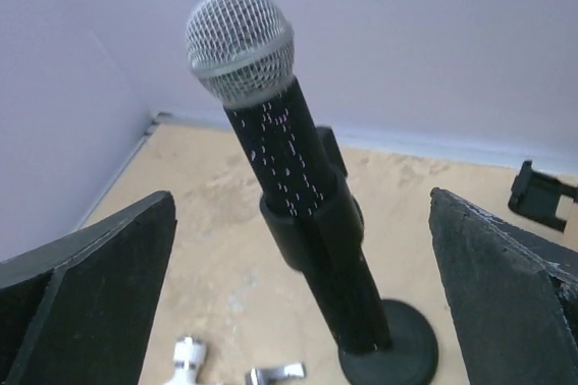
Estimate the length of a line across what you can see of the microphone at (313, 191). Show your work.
Real span: about 4.9 cm
Endpoints: (263, 215), (345, 177)
Span in the image = sqrt((345 - 263)^2 + (215 - 177)^2) = 90 px
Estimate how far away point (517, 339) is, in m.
0.09
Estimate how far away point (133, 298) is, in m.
0.11
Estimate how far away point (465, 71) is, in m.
0.54
